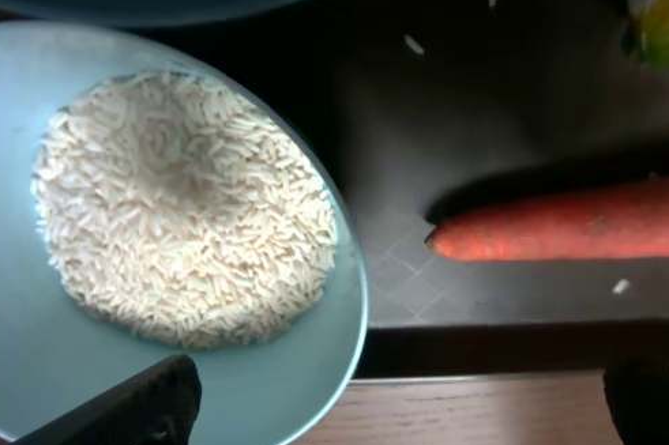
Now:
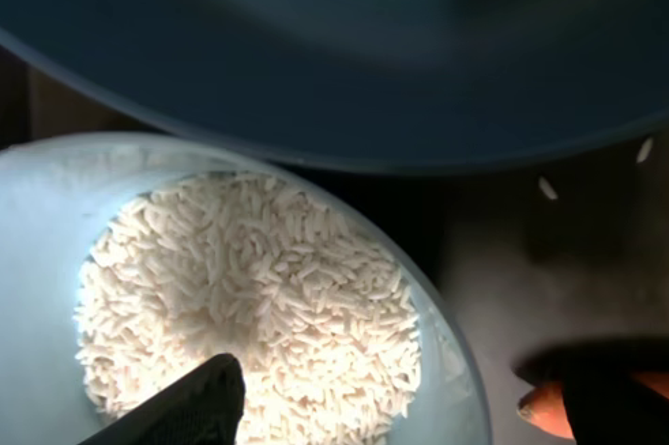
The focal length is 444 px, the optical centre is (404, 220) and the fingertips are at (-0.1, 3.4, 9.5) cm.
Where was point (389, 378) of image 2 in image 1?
[312, 236]
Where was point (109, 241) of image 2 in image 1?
[46, 157]
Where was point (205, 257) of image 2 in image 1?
[126, 152]
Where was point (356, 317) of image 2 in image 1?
[267, 184]
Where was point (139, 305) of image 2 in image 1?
[84, 204]
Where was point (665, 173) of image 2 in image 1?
[517, 12]
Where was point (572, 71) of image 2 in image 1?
out of view
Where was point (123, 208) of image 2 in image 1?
[49, 125]
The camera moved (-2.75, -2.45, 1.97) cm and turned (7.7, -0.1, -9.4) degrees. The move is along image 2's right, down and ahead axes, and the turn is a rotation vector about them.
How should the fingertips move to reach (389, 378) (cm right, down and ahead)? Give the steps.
Match in image 1: (312, 236)
Lens distortion: small
With the camera's turn undone = (312, 236) rotated by (-7.7, 0.1, 9.4) degrees = (305, 281)
Disparity in y = 281 - 378 = -97 px
Pixels from centre = 281 - 220 = 61 px
Depth = (focal length * move down - pixels from centre * move ahead) / disparity = (444 * (-2.45) - 61 * 1.97) / (-97) = (-1087.8 - 120.17) / (-97) = -1207.97 / (-97) = 12.5 cm
Right of the camera = (x - centre x) * depth / focal length = (389 - 404) * 12.5 / 444 = -0.4 cm
Down from the camera = (y - centre y) * depth / focal length = (378 - 220) * 12.5 / 444 = 4.4 cm
Offset = (right, down, depth) - fingertips = (-0.4, 4.4, 12.5) - (-0.1, 3.4, 9.5) = (-0.3, 1.0, 3.0) cm
Between the fingers? no
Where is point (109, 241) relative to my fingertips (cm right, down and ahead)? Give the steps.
Match in image 1: (46, 157)
Lens distortion: small
With the camera's turn undone = (46, 157) rotated by (-7.7, 0.1, 9.4) degrees = (64, 161)
Disparity in y = 161 - 241 = -80 px
Pixels from centre = 161 - 220 = -59 px
Depth = (focal length * move down - pixels from centre * move ahead) / disparity = (444 * (-2.45) - (-59) * 1.97) / (-80) = (-1087.8 - (-116.23)) / (-80) = -971.57 / (-80) = 12.1 cm
Right of the camera = (x - centre x) * depth / focal length = (109 - 404) * 12.1 / 444 = -8.0 cm
Down from the camera = (y - centre y) * depth / focal length = (241 - 220) * 12.1 / 444 = 0.6 cm
Offset = (right, down, depth) - fingertips = (-8.0, 0.6, 12.1) - (-0.1, 3.4, 9.5) = (-7.9, -2.8, 2.6) cm
Between the fingers? no
